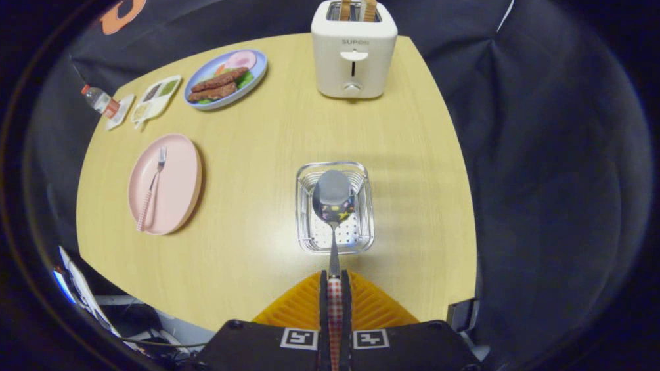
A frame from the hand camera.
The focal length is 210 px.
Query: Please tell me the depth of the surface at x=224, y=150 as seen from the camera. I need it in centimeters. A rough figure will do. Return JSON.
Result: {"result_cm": 35}
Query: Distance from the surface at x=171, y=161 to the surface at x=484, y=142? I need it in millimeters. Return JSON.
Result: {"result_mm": 995}
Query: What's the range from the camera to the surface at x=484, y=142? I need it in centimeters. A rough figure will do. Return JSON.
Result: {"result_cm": 65}
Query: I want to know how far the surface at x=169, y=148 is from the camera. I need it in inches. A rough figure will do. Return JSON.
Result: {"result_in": 14}
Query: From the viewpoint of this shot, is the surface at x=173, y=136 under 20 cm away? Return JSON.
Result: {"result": false}
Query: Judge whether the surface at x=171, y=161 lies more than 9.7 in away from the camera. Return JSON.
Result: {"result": true}
